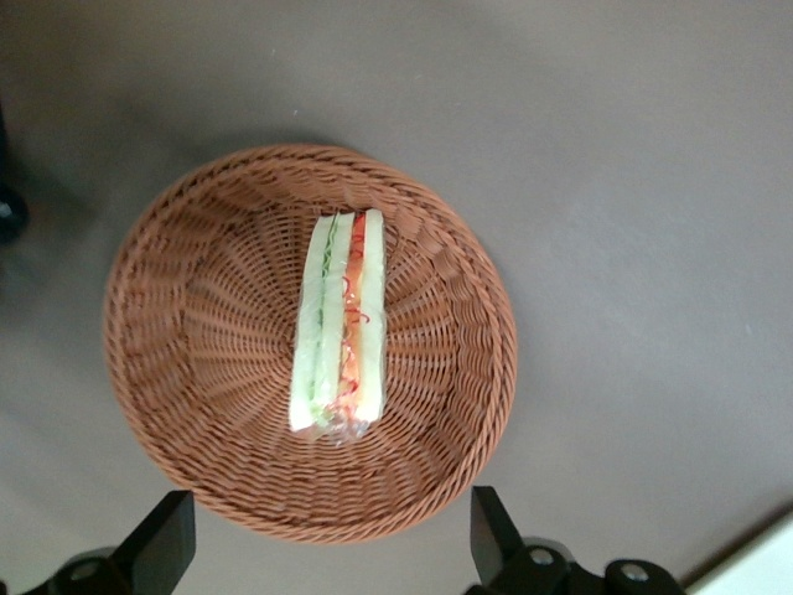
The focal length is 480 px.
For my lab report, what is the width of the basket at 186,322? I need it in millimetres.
286 mm

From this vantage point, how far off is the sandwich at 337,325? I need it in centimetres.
27.5 cm

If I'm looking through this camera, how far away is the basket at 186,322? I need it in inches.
14.8 in

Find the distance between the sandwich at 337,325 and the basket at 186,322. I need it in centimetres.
16.5 cm

